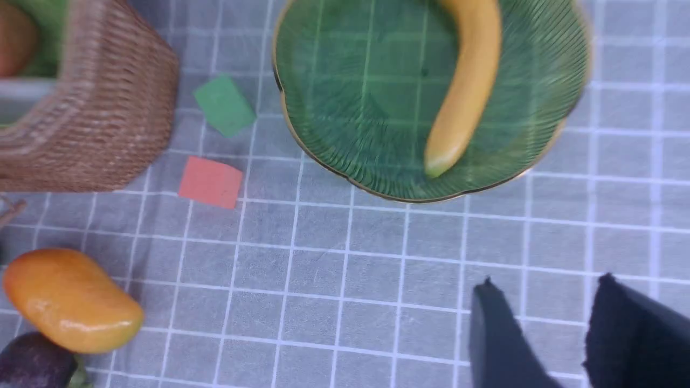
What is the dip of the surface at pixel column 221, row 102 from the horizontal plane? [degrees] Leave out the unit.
2
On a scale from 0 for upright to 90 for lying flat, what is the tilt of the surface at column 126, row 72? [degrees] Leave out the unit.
3
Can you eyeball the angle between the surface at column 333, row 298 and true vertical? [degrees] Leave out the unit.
90
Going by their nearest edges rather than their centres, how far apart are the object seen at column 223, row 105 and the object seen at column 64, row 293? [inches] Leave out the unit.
6
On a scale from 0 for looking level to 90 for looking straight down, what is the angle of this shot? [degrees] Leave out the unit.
74
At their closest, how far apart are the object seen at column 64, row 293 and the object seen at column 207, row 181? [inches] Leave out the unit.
4
